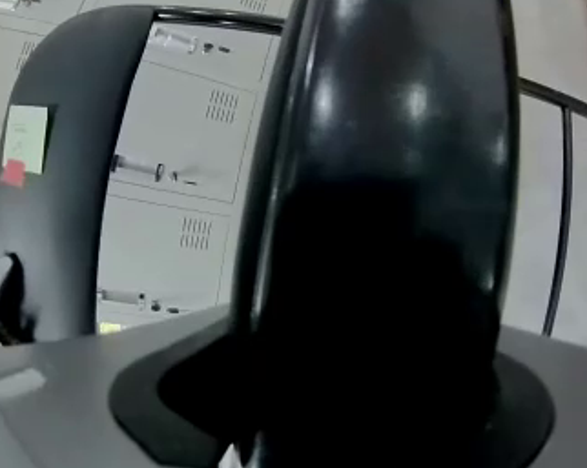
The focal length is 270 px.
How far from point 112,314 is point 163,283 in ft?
0.460

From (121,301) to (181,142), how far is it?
1.230 ft

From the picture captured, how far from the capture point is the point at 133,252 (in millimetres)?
577

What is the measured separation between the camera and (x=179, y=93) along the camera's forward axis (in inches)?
20.78

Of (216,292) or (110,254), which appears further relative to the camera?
(216,292)

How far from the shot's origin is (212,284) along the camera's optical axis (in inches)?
25.85

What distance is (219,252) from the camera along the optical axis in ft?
2.113

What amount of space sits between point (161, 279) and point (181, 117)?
35.7 cm

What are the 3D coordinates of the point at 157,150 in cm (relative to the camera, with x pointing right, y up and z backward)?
(-29.1, 16.5, -54.4)

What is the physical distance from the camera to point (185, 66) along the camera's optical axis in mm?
515

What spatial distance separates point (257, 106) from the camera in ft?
1.940

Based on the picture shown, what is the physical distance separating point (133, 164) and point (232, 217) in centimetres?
24.1

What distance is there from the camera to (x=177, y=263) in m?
0.617

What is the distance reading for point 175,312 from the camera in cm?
64.0

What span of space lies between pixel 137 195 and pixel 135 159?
76 mm

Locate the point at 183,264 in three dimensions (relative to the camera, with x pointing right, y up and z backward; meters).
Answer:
(-0.247, -0.074, -0.622)

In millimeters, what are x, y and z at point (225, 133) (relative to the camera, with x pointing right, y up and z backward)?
(-157, 217, -583)

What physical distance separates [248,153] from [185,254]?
0.876ft

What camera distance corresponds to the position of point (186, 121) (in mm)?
549
